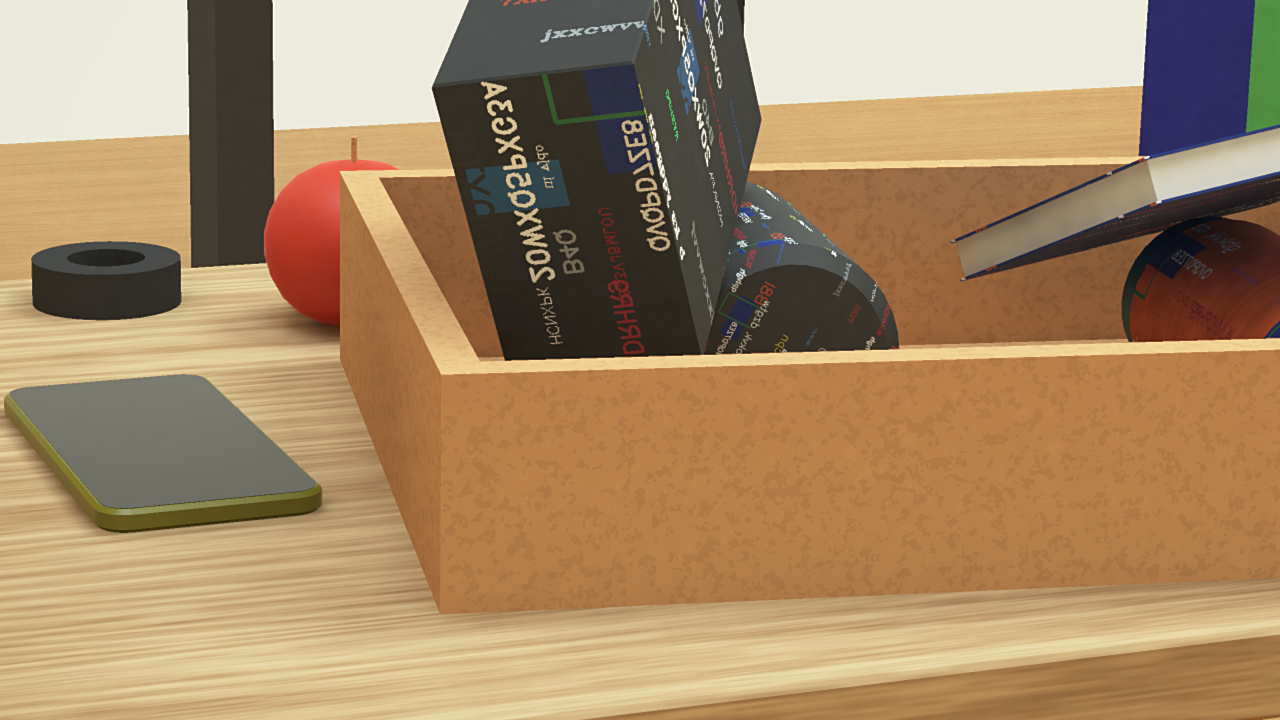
point (773, 404) → the phone located at (159, 453) length (cm): 24.1
range the box located at (600, 167) to point (322, 586) (cm): 15.6
point-to-point distance point (395, 287)–point (194, 356) (cm): 21.6
the box located at (600, 167) camera distance (cm): 101.5
sensor-to-phone located at (159, 453) distance (cm): 110.9
proximity winner point (194, 356) vs point (533, 302): point (533, 302)
